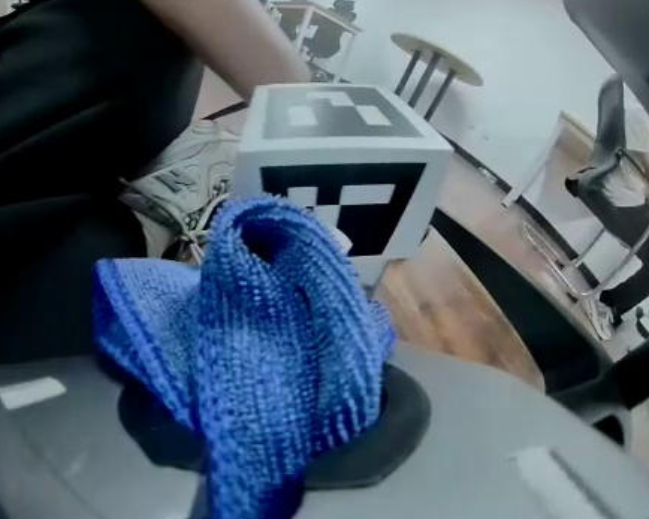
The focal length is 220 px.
> i need the depth for pixel x=138, y=175
(a) 0.09m
(b) 0.14m
b
> Which is at less depth: pixel x=456, y=42 or pixel x=322, y=56?
(a) pixel x=456, y=42
(b) pixel x=322, y=56
a
> Which one is farther, camera-wise: pixel x=483, y=148 or pixel x=398, y=295?
(a) pixel x=483, y=148
(b) pixel x=398, y=295
a
> depth of pixel x=425, y=275
(a) 0.79m
(b) 1.62m
(c) 0.39m
c
> Find the real distance, not the image one, between pixel x=138, y=175 and pixel x=322, y=56.
(a) 4.92m
(b) 3.36m
b
> camera to pixel x=426, y=117 distance pls
(a) 1.02m
(b) 2.06m
b
> Work out how far pixel x=425, y=275 is from pixel x=398, y=295.
(a) 0.09m
(b) 0.04m
a
